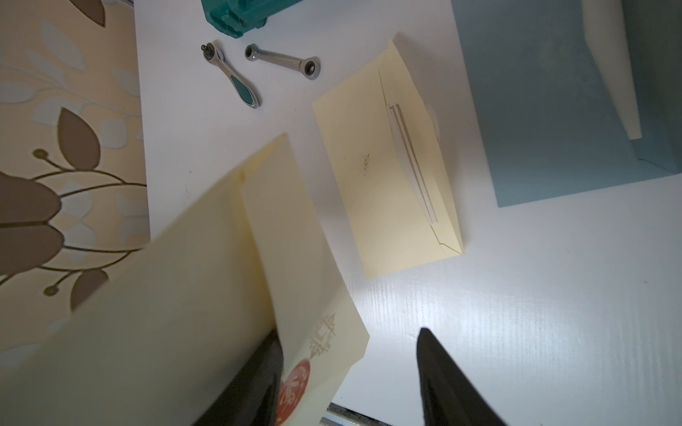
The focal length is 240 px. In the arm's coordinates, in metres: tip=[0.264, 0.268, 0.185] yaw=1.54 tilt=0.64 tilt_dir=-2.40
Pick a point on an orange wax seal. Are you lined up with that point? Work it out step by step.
Orange wax seal: at (292, 389)
Spot straight below the gripper: (426, 258)
Gap right in the image ~ -0.027 m
Gap up in the image ~ -0.025 m
Image right, in the arm's axes = (cos(yaw), sin(yaw)) = (cos(1.54), sin(1.54)) = (0.031, 1.000)
Image up, in the arm's axes = (-sin(yaw), cos(yaw)) = (-1.000, 0.031)
Move = gap right * image right + gap up * image up = -0.027 * (0.031, 1.000) + (-0.025) * (-1.000, 0.031) = (0.024, -0.028) m
Target = tip + move = (0.264, 0.268) + (0.024, -0.028) = (0.288, 0.240) m
Distance to move = sqrt(0.024**2 + (-0.028)**2) = 0.037 m
Lined up (within 0.02 m)? 0.037 >= 0.02, so no
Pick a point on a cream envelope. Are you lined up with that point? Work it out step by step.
Cream envelope: at (373, 117)
Spot straight below the gripper: (426, 258)
Gap right in the image ~ -0.060 m
Gap up in the image ~ 0.145 m
Image right, in the arm's axes = (cos(yaw), sin(yaw)) = (cos(1.54), sin(1.54)) = (0.031, 1.000)
Image up, in the arm's axes = (-sin(yaw), cos(yaw)) = (-1.000, 0.031)
Move = gap right * image right + gap up * image up = -0.060 * (0.031, 1.000) + 0.145 * (-1.000, 0.031) = (-0.147, -0.056) m
Target = tip + move = (0.264, 0.268) + (-0.147, -0.056) = (0.117, 0.212) m
Distance to move = sqrt((-0.147)**2 + (-0.056)**2) = 0.157 m
Lined up (within 0.02 m)? 0.157 >= 0.02, so no
